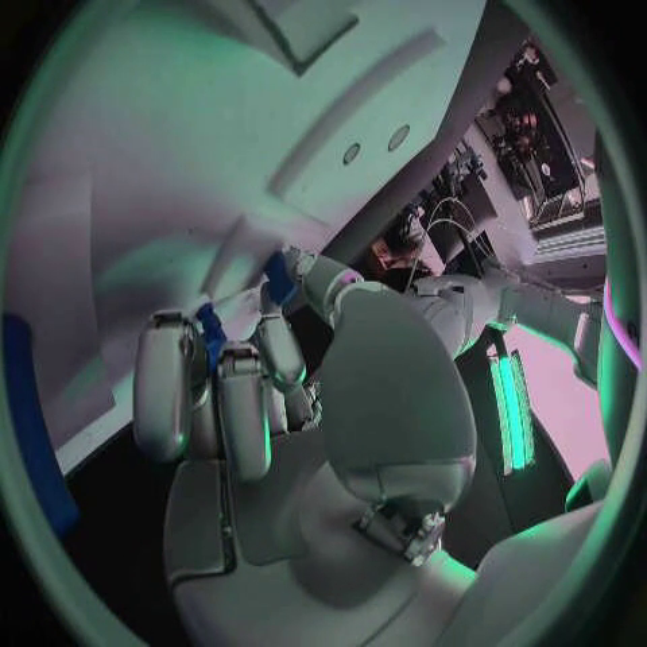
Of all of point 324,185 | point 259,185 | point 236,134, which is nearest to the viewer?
point 236,134

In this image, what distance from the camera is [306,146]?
2.64 inches

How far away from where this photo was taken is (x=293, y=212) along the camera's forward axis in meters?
0.106

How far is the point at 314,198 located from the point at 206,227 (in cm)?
6.4

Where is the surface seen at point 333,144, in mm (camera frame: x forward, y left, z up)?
(69, -7, 67)

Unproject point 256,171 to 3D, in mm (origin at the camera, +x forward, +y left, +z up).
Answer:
(64, 26, 51)

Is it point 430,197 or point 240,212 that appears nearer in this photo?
point 240,212

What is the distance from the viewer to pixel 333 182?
10.0cm

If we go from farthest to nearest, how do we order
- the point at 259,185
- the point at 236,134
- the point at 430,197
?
the point at 430,197, the point at 259,185, the point at 236,134

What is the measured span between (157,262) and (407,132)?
16.1 centimetres

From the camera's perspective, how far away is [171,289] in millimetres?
74

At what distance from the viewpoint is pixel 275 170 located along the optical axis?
0.230 feet

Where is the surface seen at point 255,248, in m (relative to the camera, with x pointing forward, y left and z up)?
(0.103, 0.038, 0.036)

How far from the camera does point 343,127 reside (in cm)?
6.3

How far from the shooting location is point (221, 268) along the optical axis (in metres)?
0.091

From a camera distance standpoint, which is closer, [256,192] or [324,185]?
[256,192]

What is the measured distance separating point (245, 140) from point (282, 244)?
0.076 meters

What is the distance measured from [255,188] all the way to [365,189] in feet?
0.391

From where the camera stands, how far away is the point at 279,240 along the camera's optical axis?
0.389 feet

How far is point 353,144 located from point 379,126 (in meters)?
0.018

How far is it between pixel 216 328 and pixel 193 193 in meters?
0.084

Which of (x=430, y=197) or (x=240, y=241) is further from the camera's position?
(x=430, y=197)

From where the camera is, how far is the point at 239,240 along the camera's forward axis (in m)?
0.085
